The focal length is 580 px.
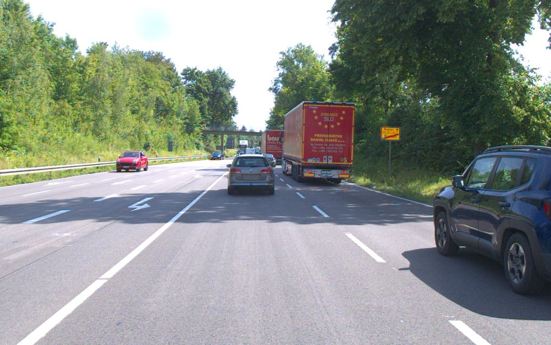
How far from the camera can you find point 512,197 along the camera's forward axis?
7164mm

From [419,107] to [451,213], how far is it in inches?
1209

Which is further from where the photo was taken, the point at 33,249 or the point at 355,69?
the point at 355,69

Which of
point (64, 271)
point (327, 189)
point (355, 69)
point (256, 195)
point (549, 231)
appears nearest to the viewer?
point (549, 231)

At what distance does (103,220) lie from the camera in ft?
44.4

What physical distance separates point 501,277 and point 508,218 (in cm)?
92

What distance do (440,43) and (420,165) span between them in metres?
14.7

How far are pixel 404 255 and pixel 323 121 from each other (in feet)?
64.2

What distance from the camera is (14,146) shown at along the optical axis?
43097mm

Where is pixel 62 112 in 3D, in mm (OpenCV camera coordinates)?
(-21563, -5799, 58404)

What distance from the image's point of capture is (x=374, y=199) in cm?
2041

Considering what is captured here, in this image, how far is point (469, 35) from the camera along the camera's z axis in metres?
21.4

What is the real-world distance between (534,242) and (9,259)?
7.07 m

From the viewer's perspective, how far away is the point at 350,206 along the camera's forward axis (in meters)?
17.4

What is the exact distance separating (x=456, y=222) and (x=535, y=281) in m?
2.45

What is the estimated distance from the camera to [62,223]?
43.1 ft

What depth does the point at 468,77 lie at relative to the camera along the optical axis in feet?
72.9

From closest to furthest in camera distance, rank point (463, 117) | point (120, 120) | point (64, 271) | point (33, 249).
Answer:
point (64, 271)
point (33, 249)
point (463, 117)
point (120, 120)

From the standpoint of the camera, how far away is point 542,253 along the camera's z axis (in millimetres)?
6405

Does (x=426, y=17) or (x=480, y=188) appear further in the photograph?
(x=426, y=17)

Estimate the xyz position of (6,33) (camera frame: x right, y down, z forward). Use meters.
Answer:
(-21.96, -10.76, 46.90)

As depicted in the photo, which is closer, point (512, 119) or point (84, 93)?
point (512, 119)

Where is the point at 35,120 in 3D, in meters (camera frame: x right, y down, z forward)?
(-22.45, -4.63, 54.14)
